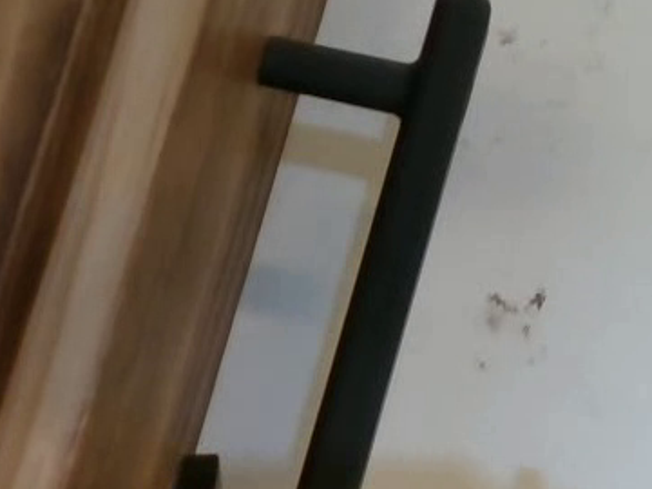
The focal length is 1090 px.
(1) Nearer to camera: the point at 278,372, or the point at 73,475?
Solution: point at 73,475
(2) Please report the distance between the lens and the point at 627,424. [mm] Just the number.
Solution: 327
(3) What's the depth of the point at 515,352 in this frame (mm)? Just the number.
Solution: 337
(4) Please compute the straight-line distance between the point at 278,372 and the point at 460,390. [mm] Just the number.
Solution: 57
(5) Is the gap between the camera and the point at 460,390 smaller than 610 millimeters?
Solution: yep
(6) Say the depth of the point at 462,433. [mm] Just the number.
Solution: 334
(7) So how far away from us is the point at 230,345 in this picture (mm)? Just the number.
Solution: 350
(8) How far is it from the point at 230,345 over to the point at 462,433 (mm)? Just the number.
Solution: 78
